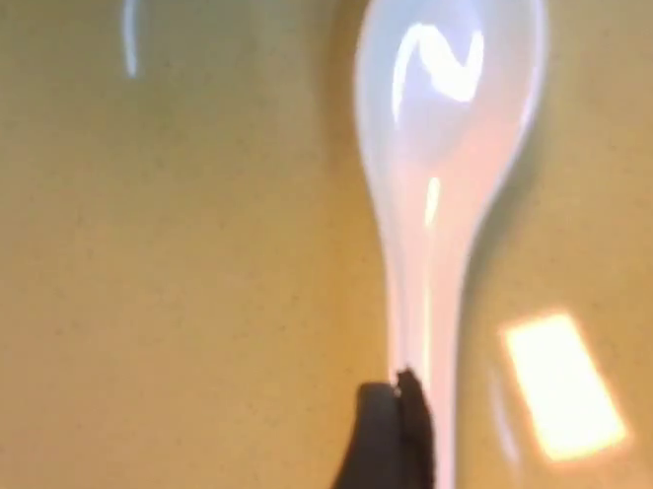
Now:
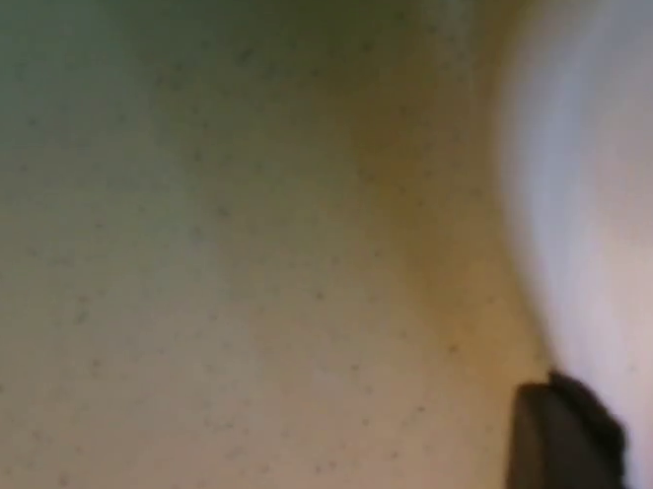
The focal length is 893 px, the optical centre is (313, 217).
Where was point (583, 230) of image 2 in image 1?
[389, 165]
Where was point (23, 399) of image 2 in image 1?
[46, 285]
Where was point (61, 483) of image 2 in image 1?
[73, 344]
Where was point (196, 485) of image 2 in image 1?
[163, 346]
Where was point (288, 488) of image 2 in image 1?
[224, 348]
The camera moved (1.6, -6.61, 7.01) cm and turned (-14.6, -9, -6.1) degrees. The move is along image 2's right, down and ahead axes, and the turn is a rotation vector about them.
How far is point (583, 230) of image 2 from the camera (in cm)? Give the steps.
Match in image 1: (389, 165)
Lens distortion: small
Without the rotation = (389, 165) rotated by (14.6, 9, 6.1) degrees = (560, -60)
Disparity in y = -60 - 230 = -290 px
Pixels from centre = -60 - 217 = -277 px
Depth = (focal length * move down - pixels from centre * move ahead) / disparity = (893 * (-6.61) - (-277) * 7.01) / (-290) = (-5902.73 - (-1941.77)) / (-290) = -3960.96 / (-290) = 13.7 cm
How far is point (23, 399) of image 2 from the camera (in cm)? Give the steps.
Match in image 1: (46, 285)
Lens distortion: small
Without the rotation = (46, 285) rotated by (14.6, 9, 6.1) degrees = (197, 36)
Disparity in y = 36 - 399 = -363 px
Pixels from centre = 36 - 217 = -181 px
Depth = (focal length * move down - pixels from centre * move ahead) / disparity = (893 * (-6.61) - (-181) * 7.01) / (-363) = (-5902.73 - (-1268.81)) / (-363) = -4633.92 / (-363) = 12.8 cm
